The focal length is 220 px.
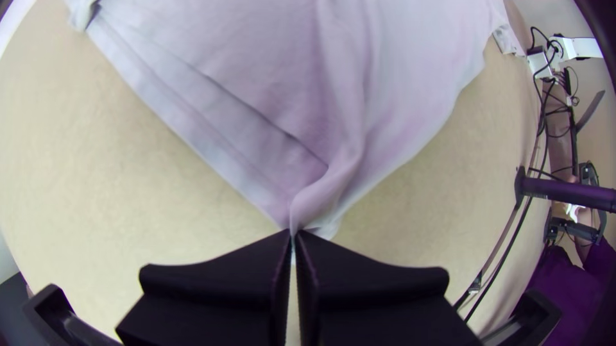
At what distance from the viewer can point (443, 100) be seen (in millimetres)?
154

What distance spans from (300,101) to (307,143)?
2.7 cm

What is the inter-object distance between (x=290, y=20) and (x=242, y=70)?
0.053 m

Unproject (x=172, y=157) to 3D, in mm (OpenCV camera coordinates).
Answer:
(-75, -11, 122)

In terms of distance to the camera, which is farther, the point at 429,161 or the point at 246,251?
the point at 429,161

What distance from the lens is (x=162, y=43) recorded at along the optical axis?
0.113m

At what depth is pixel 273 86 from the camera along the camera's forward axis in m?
0.130

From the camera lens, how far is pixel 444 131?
159 mm

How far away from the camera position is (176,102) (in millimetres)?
119

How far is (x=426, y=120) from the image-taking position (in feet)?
0.495

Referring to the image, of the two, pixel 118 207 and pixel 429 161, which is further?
pixel 429 161

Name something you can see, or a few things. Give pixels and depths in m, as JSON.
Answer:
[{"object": "t-shirt", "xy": [398, 83], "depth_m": 0.146}]

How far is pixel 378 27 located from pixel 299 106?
98 mm

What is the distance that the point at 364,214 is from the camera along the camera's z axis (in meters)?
0.148

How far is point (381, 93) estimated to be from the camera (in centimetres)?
14.3

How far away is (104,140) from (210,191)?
89 millimetres

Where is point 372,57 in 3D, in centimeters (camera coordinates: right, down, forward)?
(5.7, -8.6, 13.8)

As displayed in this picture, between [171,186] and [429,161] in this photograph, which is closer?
[171,186]
